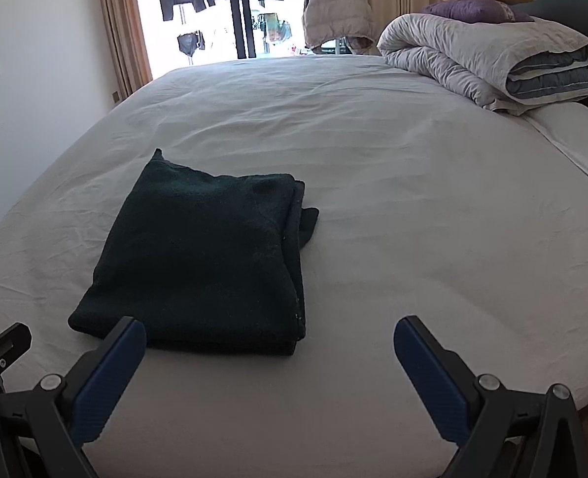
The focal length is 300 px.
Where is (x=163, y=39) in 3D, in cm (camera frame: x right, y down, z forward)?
(-137.0, -216.7, 253.9)

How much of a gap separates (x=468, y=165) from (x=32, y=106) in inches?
77.44

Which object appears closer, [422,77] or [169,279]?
[169,279]

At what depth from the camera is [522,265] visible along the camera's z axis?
32.8 cm

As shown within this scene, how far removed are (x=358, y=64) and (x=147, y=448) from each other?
1.54 meters

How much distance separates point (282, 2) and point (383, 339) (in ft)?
9.90

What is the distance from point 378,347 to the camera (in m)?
0.27

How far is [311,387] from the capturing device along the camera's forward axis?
0.789ft

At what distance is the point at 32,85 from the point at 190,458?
191.3 centimetres

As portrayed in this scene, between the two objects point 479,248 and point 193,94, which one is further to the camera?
point 193,94

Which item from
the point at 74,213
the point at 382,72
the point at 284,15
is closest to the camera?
the point at 74,213

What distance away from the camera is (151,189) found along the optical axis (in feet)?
1.22

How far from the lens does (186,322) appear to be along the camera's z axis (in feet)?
0.90

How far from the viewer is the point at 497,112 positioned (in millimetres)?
825

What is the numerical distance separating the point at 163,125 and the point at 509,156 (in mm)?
882

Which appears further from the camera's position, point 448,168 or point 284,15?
point 284,15

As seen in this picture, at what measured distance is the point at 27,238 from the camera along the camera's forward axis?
38.8 centimetres

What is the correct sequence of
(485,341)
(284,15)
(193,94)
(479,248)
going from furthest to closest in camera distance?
(284,15), (193,94), (479,248), (485,341)

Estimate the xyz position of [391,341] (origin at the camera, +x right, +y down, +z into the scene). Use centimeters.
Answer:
(9.5, 9.8, 27.0)

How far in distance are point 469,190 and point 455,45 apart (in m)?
0.80

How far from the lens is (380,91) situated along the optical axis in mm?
901

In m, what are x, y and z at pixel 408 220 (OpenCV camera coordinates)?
(0.159, -0.024, 0.399)

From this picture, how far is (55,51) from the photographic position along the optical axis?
1178 millimetres
